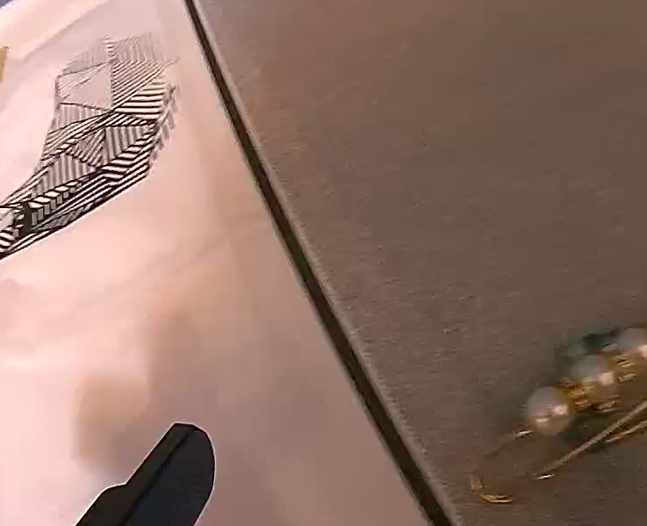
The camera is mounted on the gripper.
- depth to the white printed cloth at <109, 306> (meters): 0.170
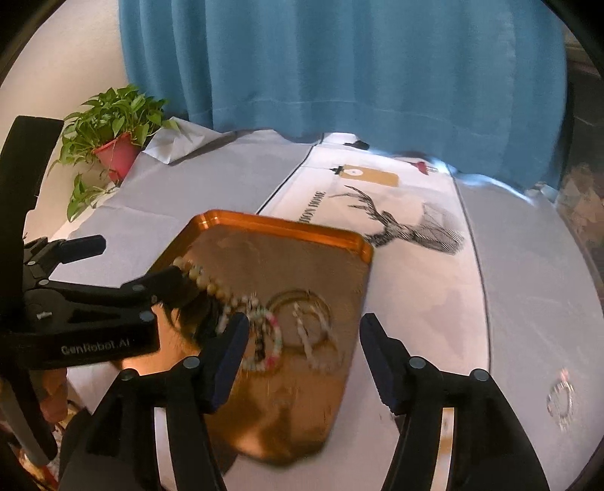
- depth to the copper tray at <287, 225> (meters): 0.299
